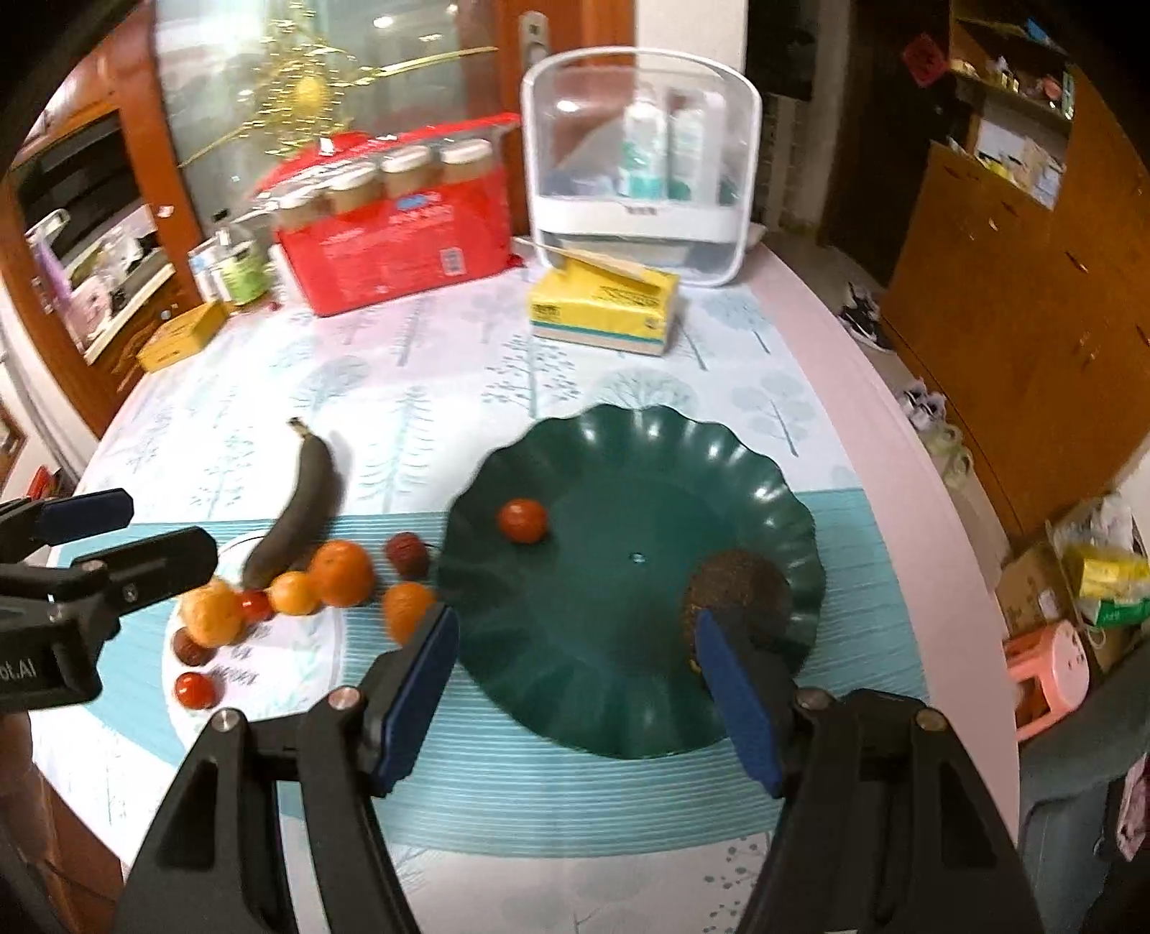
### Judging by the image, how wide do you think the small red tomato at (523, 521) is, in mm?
32

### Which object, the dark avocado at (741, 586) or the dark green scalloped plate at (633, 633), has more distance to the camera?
dark green scalloped plate

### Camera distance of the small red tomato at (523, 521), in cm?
27.0

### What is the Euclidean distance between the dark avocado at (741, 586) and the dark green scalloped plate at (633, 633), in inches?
2.9

